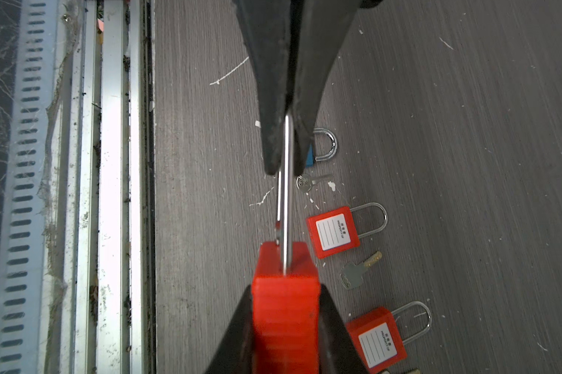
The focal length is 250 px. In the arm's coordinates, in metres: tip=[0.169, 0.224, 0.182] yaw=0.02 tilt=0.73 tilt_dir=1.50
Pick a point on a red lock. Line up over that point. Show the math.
Red lock: pixel (335, 235)
Going straight down, the gripper lands at: (282, 295)
Error right in the picture ≈ 0.065 m
Error up in the picture ≈ 0.015 m
Picture right, in the arm's axes = (cos(yaw), sin(yaw)) = (cos(0.02), sin(0.02)) = (1.000, 0.020)
Picture up, in the arm's axes = (-sin(yaw), cos(yaw)) = (-0.020, 1.000)
Move = error right × picture right + error up × picture up = 0.065 × (1.000, 0.020) + 0.015 × (-0.020, 1.000) = (0.065, 0.016) m
Target = tip + move = (0.169, 0.224) + (0.065, 0.016) = (0.234, 0.240) m
Distance to move = √(0.065² + 0.016²) = 0.067 m
Lined up already (within 0.02 m)? 0.067 ≥ 0.02, so no
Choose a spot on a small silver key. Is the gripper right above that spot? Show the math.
Small silver key: pixel (352, 274)
Going straight down, the gripper lands at: (282, 295)
Error right in the picture ≈ 0.087 m
Error up in the picture ≈ -0.023 m (as if seen from straight overhead; perspective puts the point's pixel above the landing spot)
Picture right, in the arm's axes = (cos(yaw), sin(yaw)) = (cos(0.02), sin(0.02)) = (1.000, 0.020)
Picture up, in the arm's axes = (-sin(yaw), cos(yaw)) = (-0.020, 1.000)
Move = error right × picture right + error up × picture up = 0.087 × (1.000, 0.020) + (-0.023) × (-0.020, 1.000) = (0.087, -0.021) m
Target = tip + move = (0.169, 0.224) + (0.087, -0.021) = (0.256, 0.203) m
Distance to move = √(0.087² + (-0.021)²) = 0.089 m
Lined up (within 0.02 m)? 0.089 ≥ 0.02, so no
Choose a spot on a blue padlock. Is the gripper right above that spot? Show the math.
Blue padlock: pixel (322, 158)
Going straight down, the gripper lands at: (282, 295)
Error right in the picture ≈ 0.057 m
Error up in the picture ≈ 0.092 m
Picture right, in the arm's axes = (cos(yaw), sin(yaw)) = (cos(0.02), sin(0.02)) = (1.000, 0.020)
Picture up, in the arm's axes = (-sin(yaw), cos(yaw)) = (-0.020, 1.000)
Move = error right × picture right + error up × picture up = 0.057 × (1.000, 0.020) + 0.092 × (-0.020, 1.000) = (0.055, 0.093) m
Target = tip + move = (0.169, 0.224) + (0.055, 0.093) = (0.224, 0.317) m
Distance to move = √(0.055² + 0.093²) = 0.108 m
Lined up (within 0.02 m)? 0.108 ≥ 0.02, so no
